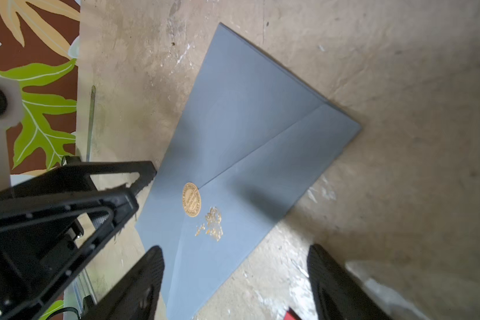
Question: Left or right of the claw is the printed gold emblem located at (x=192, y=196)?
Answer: left

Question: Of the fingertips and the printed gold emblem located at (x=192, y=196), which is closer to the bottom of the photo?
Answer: the fingertips

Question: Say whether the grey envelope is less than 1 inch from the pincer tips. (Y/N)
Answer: N

